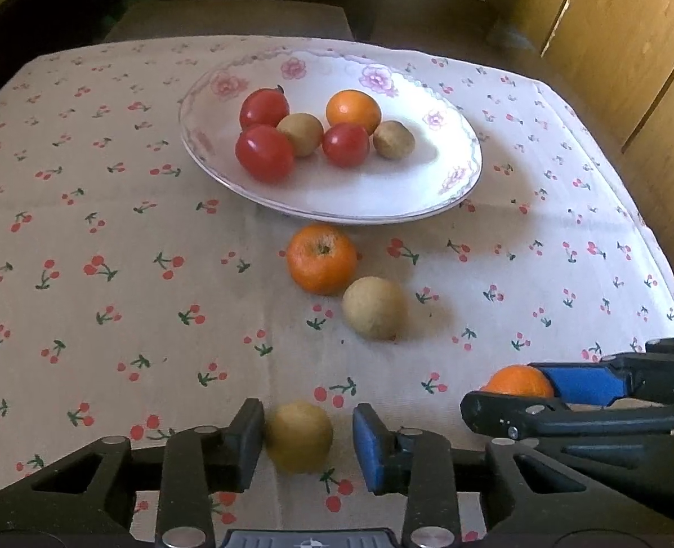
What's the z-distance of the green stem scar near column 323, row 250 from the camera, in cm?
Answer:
The depth is 19 centimetres.
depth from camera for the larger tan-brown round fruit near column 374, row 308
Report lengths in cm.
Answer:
18 centimetres.
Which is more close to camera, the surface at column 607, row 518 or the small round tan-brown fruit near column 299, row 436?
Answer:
The closer one is the surface at column 607, row 518.
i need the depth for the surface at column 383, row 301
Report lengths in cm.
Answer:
Depth: 18 centimetres.
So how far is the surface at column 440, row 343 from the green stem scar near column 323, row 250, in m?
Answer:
Somewhere around 0.07 metres.
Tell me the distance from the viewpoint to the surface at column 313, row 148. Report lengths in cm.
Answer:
Roughly 24 centimetres.
